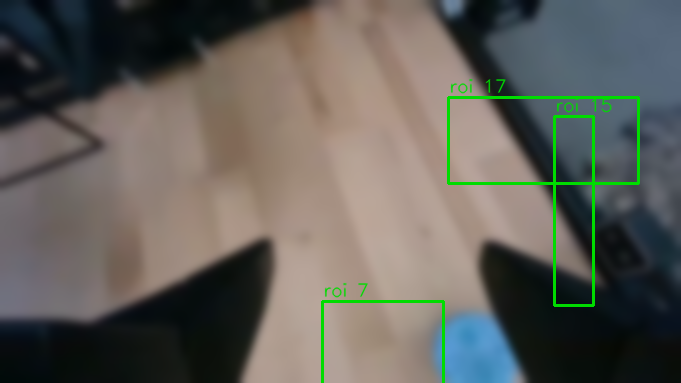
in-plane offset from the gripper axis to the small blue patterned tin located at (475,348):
Right: 3.6 inches and down: 5.8 inches.
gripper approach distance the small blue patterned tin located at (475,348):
4.4 inches.
